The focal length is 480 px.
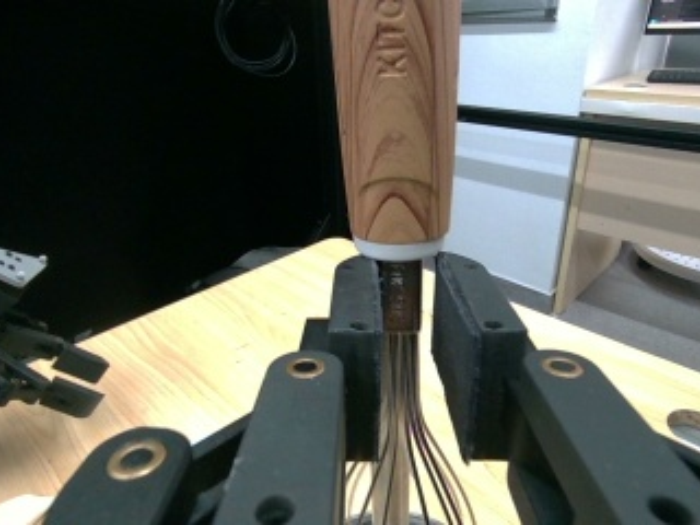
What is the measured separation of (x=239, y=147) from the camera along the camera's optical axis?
162.5cm

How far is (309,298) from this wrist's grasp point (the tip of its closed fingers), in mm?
516

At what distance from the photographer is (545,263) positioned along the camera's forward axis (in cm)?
152.5

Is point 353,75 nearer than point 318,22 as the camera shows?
Yes

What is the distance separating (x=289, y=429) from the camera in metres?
0.058

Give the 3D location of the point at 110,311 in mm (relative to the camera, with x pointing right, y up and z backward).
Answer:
(-745, -153, -1499)

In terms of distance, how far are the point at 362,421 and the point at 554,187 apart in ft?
4.921

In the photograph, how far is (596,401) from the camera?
62mm

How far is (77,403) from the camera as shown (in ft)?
1.252

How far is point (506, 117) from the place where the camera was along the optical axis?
114.2 centimetres

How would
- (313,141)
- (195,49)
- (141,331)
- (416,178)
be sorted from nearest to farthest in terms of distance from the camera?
(416,178) → (141,331) → (195,49) → (313,141)

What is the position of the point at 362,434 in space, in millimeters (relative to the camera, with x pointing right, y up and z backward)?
(2, -29, -81)

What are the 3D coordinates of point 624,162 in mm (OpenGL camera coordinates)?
(761, 276, -1284)

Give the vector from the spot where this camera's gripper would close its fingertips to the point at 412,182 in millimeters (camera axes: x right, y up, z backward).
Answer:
(0, 25, 12)

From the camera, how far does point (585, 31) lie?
1.218m

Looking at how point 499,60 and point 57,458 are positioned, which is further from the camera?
point 499,60

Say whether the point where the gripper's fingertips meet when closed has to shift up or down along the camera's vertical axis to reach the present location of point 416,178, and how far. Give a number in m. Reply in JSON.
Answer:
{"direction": "up", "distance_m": 0.026}

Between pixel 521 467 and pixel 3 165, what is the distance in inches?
56.43

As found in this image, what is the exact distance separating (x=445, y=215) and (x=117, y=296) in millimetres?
1581

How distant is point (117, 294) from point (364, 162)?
1577mm

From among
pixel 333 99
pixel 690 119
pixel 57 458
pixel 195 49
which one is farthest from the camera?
pixel 333 99

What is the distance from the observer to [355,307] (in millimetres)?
85

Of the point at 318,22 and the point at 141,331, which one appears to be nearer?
the point at 141,331

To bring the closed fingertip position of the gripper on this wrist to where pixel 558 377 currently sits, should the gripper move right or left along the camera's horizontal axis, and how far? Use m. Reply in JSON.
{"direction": "right", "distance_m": 0.017}

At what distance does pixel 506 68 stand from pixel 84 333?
1510 millimetres

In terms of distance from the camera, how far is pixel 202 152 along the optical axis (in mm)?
1539

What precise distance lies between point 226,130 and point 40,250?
0.647 m
